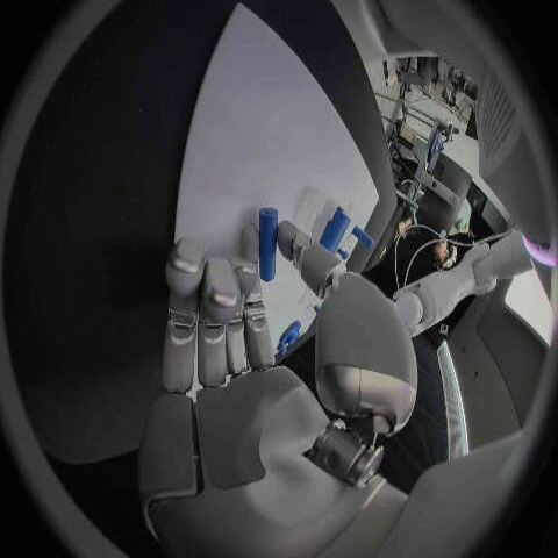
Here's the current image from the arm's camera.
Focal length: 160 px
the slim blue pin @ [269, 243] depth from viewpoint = 12.3 cm
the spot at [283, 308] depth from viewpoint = 25.9 cm
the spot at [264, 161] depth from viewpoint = 9.9 cm
